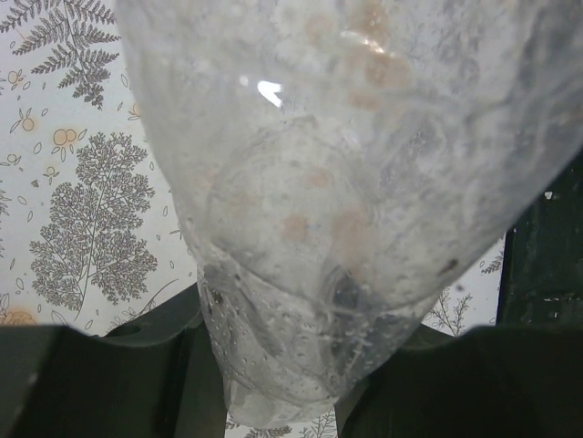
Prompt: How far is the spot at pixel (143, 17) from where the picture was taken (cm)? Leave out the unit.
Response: 23.8

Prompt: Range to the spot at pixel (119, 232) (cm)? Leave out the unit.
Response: 25.3

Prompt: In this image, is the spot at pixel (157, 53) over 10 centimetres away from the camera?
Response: yes

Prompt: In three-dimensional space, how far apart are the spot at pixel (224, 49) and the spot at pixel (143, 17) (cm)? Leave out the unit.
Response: 6.0

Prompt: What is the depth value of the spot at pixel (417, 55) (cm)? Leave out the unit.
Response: 24.7

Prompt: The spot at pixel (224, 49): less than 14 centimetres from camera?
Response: no

